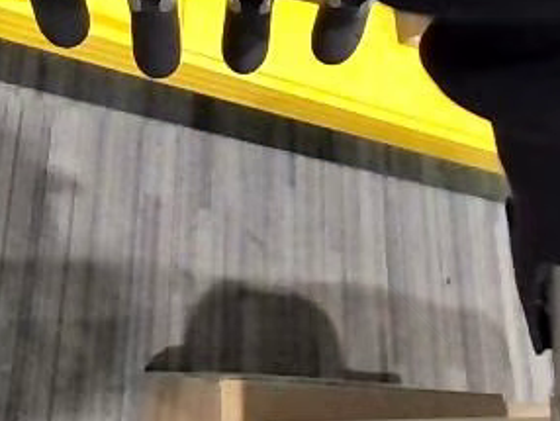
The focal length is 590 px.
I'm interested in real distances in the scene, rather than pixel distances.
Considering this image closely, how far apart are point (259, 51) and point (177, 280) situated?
48.0 centimetres

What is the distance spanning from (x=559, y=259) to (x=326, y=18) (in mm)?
106

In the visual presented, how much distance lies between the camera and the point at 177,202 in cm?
65.4

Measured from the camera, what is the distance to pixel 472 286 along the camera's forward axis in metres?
0.842

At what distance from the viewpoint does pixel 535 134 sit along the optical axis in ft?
0.216

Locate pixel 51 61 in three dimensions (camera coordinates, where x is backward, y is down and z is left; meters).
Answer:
(-0.613, -0.158, 0.243)

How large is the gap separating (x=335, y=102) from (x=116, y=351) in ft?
1.057

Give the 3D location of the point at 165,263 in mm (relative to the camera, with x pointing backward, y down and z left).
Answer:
(-636, 55, 123)

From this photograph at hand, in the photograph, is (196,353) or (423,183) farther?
(423,183)

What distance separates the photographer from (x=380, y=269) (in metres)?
0.773

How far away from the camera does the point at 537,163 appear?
7.0cm

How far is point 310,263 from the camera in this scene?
722mm

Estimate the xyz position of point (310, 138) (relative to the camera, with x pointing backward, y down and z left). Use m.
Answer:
(-0.758, -0.094, -0.038)

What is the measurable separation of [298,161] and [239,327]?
0.215 m

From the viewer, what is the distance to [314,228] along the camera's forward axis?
2.410ft

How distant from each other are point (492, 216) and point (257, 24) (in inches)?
31.29

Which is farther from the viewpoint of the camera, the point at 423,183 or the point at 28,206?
the point at 423,183

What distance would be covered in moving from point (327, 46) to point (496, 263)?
0.774 metres

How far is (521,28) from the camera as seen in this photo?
0.059 m

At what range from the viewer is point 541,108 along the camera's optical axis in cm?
6.2
